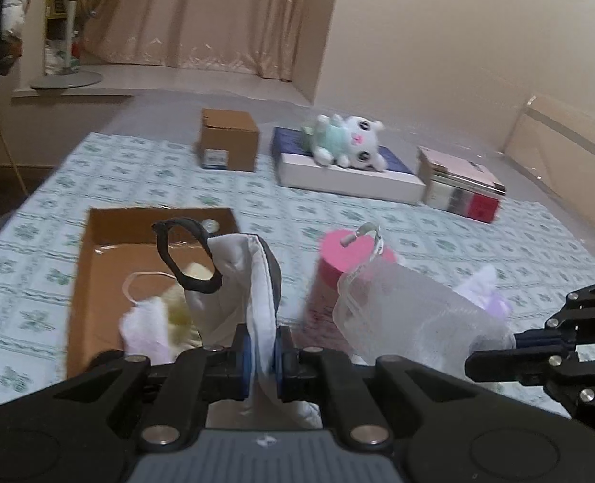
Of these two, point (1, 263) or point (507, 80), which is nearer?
point (1, 263)

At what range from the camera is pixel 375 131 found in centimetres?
81.1

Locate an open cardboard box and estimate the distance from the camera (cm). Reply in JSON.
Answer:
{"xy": [103, 249], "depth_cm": 47.5}

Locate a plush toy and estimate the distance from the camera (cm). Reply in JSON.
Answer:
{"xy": [347, 139], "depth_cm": 78.5}

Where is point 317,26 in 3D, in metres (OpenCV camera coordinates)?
(0.121, -1.090, 1.576)

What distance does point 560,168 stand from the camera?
1.470 m

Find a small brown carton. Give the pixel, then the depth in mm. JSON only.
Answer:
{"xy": [230, 139], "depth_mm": 769}

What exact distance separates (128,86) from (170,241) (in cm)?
130.3

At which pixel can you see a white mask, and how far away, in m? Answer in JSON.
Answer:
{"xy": [146, 321], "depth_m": 0.346}

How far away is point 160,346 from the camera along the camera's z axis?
1.034 ft

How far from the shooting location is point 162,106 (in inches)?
45.12

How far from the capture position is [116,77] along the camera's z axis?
1.560 meters

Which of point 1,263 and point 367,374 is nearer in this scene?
point 367,374

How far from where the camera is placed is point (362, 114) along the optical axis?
1652mm

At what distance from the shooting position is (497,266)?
2.351 ft

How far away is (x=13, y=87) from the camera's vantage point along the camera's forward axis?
1210 millimetres

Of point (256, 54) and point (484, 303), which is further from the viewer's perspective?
point (256, 54)

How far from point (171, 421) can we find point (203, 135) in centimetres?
76.9

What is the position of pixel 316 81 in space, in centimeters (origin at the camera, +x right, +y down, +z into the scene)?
(10.0, -74.8, 155.7)

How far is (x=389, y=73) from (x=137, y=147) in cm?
126.6

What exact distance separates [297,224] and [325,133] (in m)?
0.244
